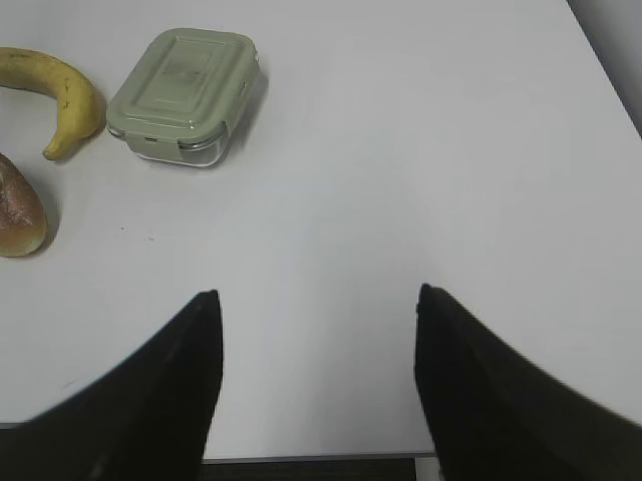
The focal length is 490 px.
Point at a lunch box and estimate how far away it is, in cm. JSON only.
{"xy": [186, 92], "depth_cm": 40.4}
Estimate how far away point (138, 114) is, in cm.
39.0
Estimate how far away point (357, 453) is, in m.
0.299
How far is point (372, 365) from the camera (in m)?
0.329
